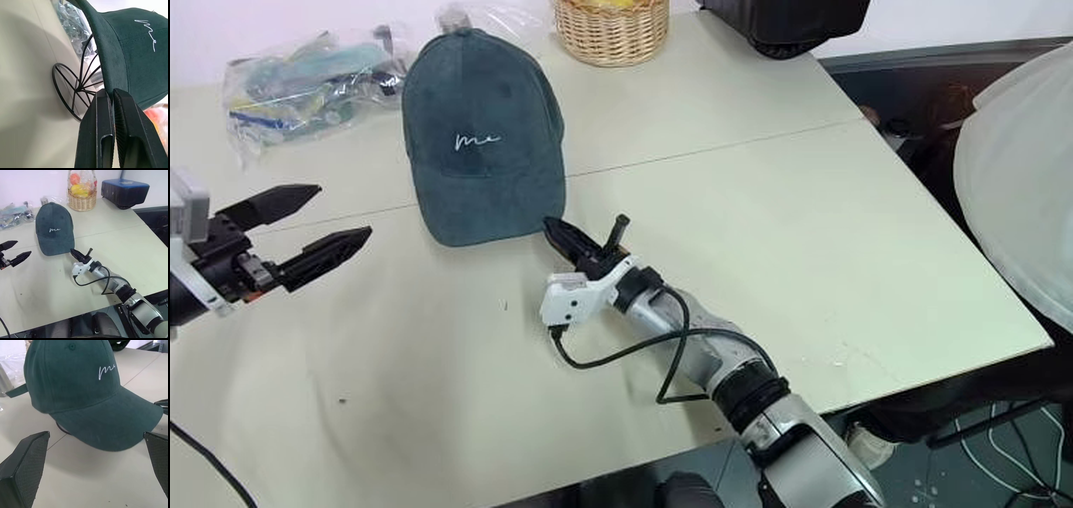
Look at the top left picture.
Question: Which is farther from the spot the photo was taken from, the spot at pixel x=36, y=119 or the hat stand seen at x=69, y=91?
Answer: Of the spot at pixel x=36, y=119 and the hat stand seen at x=69, y=91, the one farther from the camera is the hat stand seen at x=69, y=91.

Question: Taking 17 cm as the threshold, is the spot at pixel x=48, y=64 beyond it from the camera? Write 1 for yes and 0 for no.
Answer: 1

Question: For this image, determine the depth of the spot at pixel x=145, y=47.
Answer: From the lens, the spot at pixel x=145, y=47 is about 14.6 cm away.

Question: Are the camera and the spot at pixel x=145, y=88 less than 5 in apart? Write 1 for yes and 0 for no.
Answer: 0

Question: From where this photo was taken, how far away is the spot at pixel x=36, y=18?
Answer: The estimated depth of the spot at pixel x=36, y=18 from the camera is 29.9 cm.

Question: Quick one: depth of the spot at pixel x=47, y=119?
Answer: The spot at pixel x=47, y=119 has a depth from the camera of 17.1 cm.

